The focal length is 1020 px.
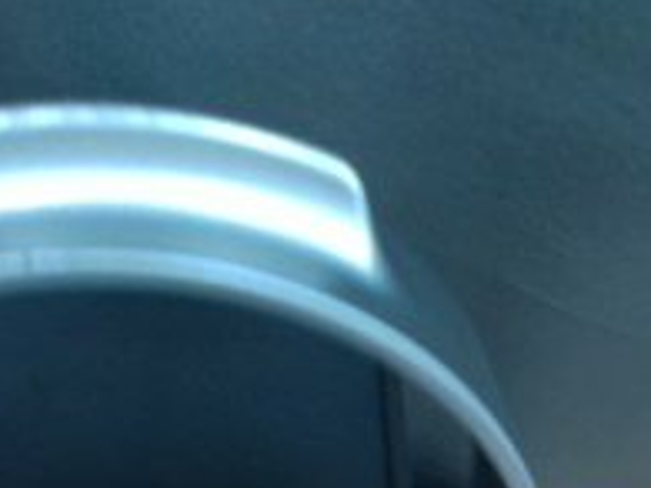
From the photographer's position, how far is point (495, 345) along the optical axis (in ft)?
1.59

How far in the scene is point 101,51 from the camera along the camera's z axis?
1.177 feet

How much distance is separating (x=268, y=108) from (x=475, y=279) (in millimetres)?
128

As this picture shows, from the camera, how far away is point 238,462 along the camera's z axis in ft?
0.78

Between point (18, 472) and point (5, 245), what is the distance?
12.9 centimetres

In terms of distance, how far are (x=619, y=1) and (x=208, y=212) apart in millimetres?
254

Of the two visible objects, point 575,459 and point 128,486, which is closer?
point 128,486

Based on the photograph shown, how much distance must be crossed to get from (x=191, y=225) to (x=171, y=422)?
5.29 inches

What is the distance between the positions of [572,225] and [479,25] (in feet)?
0.33

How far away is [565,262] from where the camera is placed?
1.404 ft

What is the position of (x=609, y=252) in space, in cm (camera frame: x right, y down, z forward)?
(11.7, 0.3, 41.6)

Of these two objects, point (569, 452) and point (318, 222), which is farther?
point (569, 452)

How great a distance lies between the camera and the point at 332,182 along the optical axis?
0.13 m

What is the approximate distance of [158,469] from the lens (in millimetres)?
233

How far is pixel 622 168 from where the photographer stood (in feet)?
1.25

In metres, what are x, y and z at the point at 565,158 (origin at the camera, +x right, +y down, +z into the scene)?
(0.092, -0.033, 0.388)

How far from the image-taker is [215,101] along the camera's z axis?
1.252 ft

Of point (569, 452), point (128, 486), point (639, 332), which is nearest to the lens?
point (128, 486)

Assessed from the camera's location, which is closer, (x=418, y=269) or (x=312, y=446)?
(x=312, y=446)

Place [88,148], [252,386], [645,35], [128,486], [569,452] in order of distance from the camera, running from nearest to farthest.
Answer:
1. [88,148]
2. [128,486]
3. [252,386]
4. [645,35]
5. [569,452]

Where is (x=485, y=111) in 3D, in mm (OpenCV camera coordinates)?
(60, -50, 384)

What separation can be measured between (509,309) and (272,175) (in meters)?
0.35

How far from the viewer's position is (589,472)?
553mm
